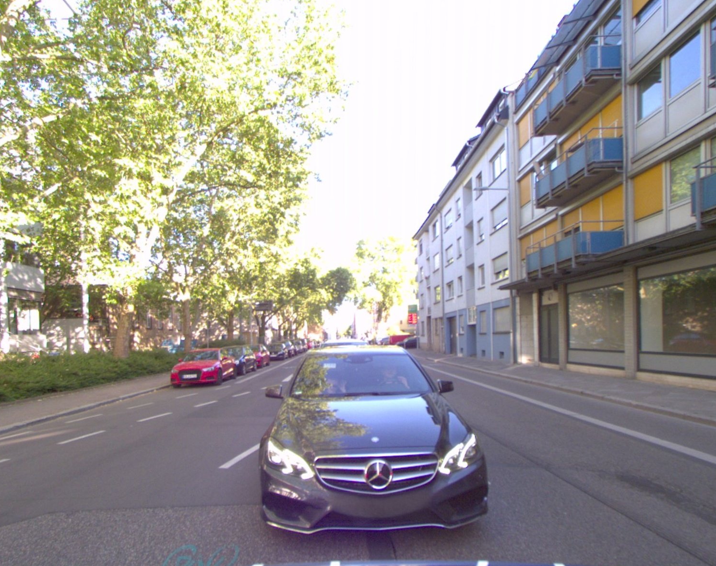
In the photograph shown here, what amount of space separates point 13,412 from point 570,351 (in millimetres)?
18195

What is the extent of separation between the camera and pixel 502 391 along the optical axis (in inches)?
528

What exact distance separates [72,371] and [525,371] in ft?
57.2

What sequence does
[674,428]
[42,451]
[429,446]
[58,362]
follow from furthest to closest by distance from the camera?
[58,362], [674,428], [42,451], [429,446]

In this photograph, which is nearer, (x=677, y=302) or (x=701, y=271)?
(x=701, y=271)

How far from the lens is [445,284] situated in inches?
1457

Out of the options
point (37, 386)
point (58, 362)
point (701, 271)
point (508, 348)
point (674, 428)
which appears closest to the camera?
point (674, 428)

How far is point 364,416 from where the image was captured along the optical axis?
407cm

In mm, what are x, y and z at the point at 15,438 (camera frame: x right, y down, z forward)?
(-6859, 3096, 8051)

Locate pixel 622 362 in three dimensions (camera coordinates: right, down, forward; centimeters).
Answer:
(822, 255, 1385)

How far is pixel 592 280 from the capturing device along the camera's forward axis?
15.6 meters

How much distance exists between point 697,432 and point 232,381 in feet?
51.1

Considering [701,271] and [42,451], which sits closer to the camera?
[42,451]

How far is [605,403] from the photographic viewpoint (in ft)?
34.5

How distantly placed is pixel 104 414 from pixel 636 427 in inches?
473

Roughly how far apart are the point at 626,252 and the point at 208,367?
13678 mm

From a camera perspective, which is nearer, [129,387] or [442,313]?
[129,387]

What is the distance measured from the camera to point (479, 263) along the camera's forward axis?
27788 millimetres

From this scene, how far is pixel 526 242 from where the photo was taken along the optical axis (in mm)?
21189

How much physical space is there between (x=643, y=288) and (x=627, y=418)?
19.3 feet

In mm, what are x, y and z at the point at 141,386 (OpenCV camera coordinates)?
(-8463, 4039, 16257)

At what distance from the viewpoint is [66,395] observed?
13.0 m

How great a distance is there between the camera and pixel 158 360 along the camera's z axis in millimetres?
21861
